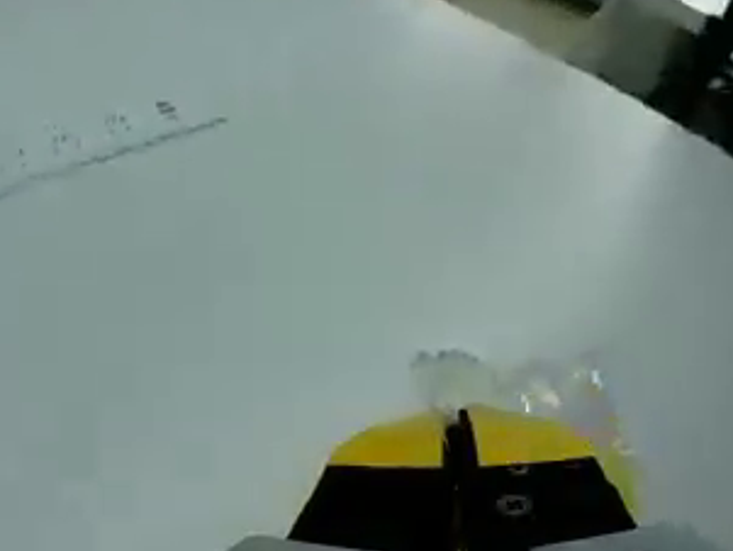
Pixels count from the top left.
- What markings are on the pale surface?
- There is a thin dark line with a row of small dark marks beside it.
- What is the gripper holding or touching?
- Possibly a whitish, blurry item at its tips
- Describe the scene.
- A black and yellow gripper points over a smooth, pale grey-white surface. Near its tips are a whitish, blurry item and something clear and shiny, like crinkled plastic. A thin dark line with small marks is at the upper left, and the surface's edge and a darker background are at the upper right.
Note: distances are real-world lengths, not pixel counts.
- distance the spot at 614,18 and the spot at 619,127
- 1.931 m
